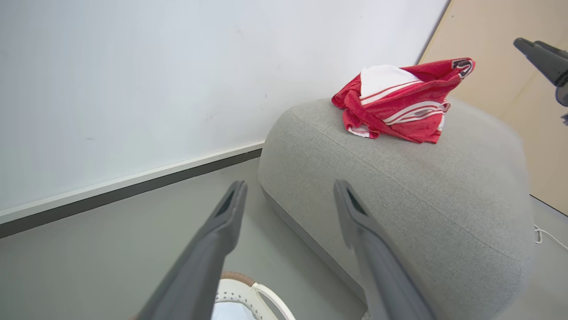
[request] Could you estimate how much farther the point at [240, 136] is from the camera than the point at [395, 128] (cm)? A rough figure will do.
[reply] 33
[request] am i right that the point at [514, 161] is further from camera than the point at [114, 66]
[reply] yes
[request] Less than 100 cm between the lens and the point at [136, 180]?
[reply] yes
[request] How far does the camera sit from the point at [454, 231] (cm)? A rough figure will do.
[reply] 32
